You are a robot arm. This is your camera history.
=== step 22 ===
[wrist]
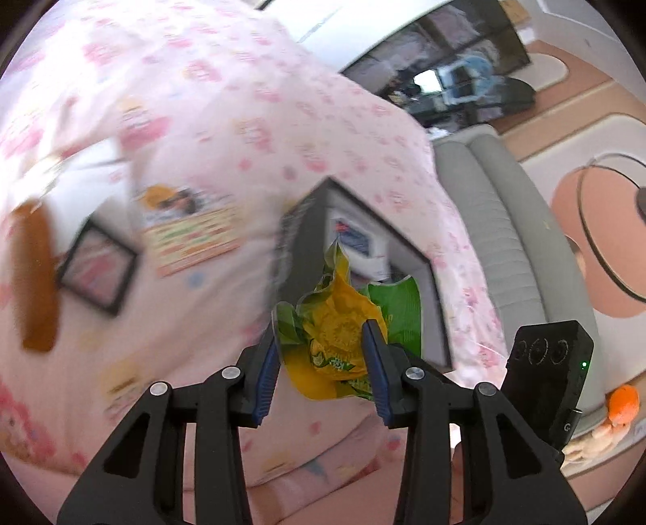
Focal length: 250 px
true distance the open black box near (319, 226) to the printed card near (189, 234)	0.15 m.
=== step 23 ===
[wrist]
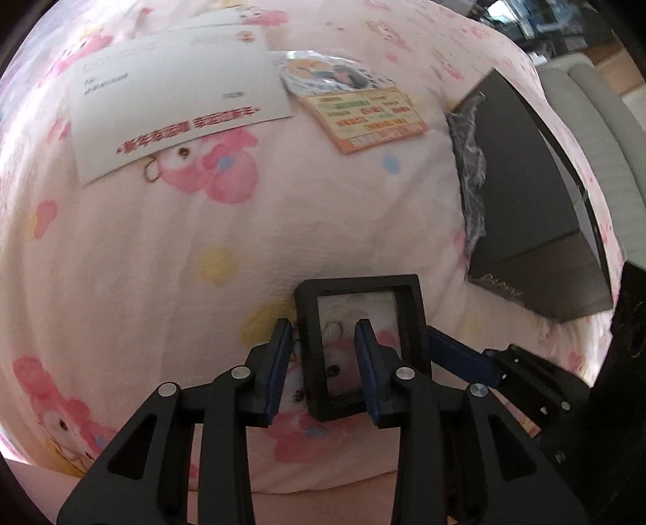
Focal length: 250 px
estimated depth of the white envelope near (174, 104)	0.10 m.
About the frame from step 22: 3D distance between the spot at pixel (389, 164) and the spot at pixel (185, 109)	0.65 m.
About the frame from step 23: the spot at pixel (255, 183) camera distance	0.12 m.
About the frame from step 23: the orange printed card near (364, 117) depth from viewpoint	0.16 m.
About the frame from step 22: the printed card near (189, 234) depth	0.25 m.
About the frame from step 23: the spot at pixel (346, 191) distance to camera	0.14 m.
